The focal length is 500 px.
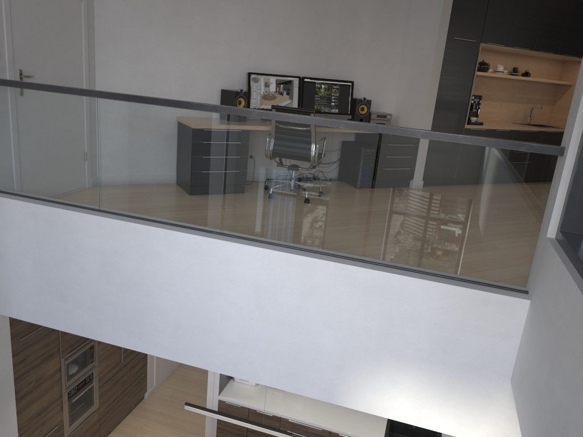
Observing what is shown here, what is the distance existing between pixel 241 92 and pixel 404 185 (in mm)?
2933

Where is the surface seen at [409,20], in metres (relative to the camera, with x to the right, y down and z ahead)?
(1.52, -2.57, 6.55)

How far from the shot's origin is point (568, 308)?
2239mm

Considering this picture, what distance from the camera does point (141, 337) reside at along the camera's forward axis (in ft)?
12.8

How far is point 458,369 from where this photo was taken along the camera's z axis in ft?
10.6

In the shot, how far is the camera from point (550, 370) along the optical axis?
92.0 inches

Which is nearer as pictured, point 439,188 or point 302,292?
point 439,188

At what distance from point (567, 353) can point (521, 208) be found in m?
1.05

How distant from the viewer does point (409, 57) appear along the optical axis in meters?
6.58

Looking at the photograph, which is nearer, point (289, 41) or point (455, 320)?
point (455, 320)

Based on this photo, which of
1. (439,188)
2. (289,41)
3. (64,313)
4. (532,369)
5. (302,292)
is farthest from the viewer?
(289,41)

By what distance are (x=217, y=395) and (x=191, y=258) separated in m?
3.13

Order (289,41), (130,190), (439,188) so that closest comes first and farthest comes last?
(439,188)
(130,190)
(289,41)

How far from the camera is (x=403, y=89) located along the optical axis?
6.72 metres

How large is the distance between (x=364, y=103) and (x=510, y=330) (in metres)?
3.91

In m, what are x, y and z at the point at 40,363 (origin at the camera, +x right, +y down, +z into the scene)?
(-2.47, 1.43, 4.98)

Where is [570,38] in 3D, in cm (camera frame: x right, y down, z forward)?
(400, -259, 725)

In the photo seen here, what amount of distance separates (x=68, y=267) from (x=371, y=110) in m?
4.35

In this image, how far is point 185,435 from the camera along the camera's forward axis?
21.7ft

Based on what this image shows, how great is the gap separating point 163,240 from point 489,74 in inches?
221

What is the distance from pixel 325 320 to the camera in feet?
11.2

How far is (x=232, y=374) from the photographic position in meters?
3.75

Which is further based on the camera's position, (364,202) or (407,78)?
(407,78)
